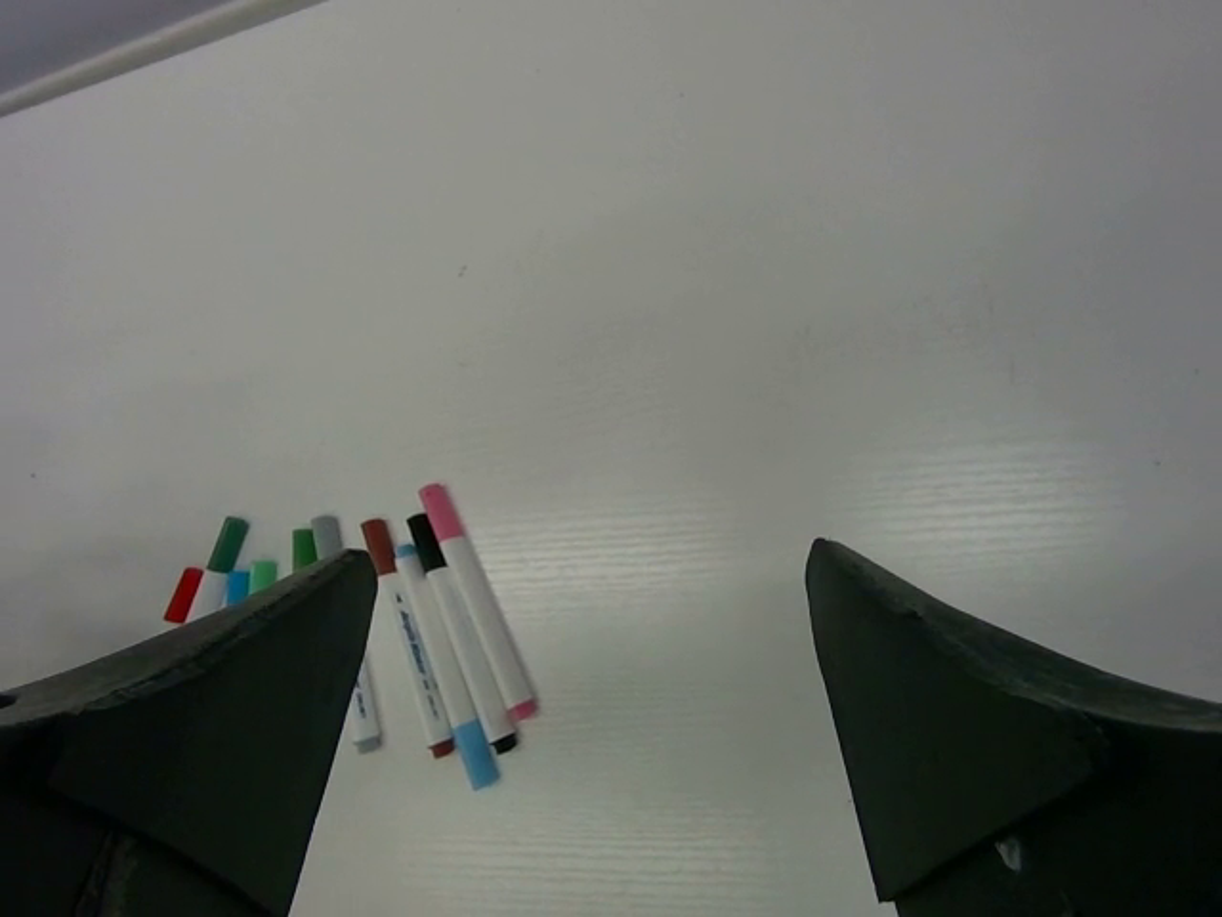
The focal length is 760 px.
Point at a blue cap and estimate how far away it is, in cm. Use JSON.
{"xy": [468, 736], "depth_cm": 35.4}
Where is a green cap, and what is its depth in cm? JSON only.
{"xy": [226, 549], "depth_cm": 41.4}
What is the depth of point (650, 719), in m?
0.33
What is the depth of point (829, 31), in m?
0.35
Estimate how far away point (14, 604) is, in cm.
46.3
